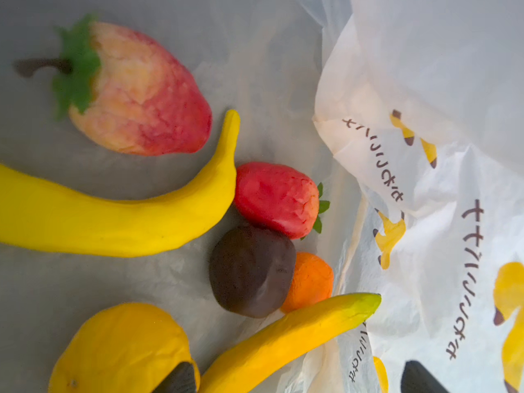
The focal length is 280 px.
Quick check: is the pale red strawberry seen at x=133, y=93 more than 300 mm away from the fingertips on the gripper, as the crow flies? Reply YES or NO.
NO

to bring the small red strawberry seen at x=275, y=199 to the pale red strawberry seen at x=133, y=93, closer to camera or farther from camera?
closer

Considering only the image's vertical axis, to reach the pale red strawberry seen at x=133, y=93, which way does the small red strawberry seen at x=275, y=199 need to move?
up

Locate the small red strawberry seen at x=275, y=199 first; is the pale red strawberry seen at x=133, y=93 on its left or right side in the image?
left

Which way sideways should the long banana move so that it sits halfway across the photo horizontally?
right

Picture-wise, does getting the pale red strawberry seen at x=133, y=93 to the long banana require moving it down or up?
down

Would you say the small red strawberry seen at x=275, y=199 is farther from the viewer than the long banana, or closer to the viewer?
farther

